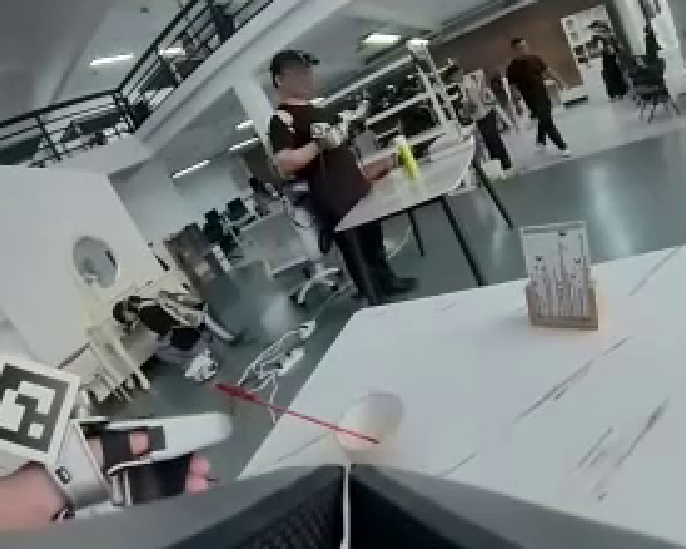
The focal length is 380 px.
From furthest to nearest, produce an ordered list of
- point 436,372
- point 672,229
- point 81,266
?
1. point 81,266
2. point 672,229
3. point 436,372

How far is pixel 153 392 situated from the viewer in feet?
10.054

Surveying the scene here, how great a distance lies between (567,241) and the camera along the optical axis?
0.456 meters

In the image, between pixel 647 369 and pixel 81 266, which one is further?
pixel 81 266

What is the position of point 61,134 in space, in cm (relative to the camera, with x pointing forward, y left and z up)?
(509.6, 448.4, 225.4)

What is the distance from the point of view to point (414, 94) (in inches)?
151.57

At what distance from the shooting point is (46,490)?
20.1cm

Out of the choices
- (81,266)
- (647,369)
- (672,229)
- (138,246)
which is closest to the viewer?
(647,369)

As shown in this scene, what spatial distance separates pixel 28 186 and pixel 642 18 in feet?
26.420

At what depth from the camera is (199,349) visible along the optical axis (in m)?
3.222

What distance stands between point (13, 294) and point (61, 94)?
6.614 m

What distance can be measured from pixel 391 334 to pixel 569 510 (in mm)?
457

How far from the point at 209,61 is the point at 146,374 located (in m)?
3.779

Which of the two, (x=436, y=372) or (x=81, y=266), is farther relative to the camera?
(x=81, y=266)

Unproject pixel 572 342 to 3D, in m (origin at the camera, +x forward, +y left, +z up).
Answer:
(0.450, -0.304, -0.089)

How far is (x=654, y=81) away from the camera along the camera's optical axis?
374.1 centimetres

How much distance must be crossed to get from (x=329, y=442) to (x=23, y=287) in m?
3.661

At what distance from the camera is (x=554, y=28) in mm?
4777

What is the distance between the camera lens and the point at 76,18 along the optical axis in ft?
17.031

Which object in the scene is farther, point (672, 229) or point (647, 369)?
point (672, 229)

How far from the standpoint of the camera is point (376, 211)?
69.35 inches

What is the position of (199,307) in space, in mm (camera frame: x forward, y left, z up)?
(3009, 1185, -263)

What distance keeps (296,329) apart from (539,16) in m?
5.855
